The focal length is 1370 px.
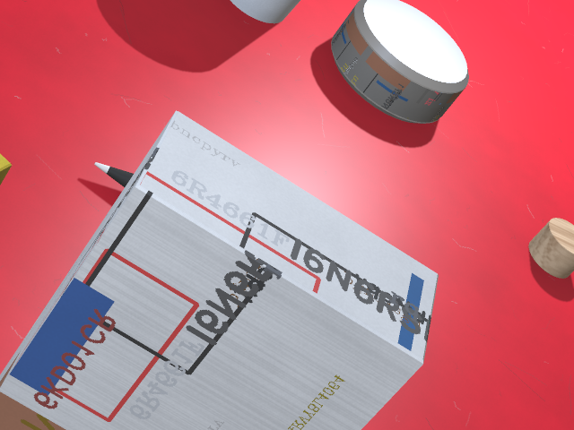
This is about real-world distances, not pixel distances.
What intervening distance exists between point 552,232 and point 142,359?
1.505 feet

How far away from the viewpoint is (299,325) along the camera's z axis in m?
0.368

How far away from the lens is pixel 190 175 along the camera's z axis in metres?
0.369

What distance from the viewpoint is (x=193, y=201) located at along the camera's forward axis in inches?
14.22

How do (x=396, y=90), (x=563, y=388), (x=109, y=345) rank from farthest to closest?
(x=396, y=90), (x=563, y=388), (x=109, y=345)

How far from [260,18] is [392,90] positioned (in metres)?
0.091

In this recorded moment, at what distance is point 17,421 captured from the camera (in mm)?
409

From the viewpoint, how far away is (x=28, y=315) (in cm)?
55.9

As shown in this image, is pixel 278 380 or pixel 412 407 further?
pixel 412 407

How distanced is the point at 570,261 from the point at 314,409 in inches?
17.51

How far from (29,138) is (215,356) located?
0.286 meters

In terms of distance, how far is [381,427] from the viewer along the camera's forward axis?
0.629m

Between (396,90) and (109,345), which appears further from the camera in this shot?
(396,90)

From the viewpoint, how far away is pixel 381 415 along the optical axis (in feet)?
2.083

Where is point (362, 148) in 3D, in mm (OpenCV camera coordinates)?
(44, -39, 791)

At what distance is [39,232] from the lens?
0.597 metres

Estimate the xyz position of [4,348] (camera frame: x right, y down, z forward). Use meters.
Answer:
(-0.111, 0.053, 0.540)

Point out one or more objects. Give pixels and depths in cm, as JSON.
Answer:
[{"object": "can", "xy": [399, 60], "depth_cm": 81.2}]
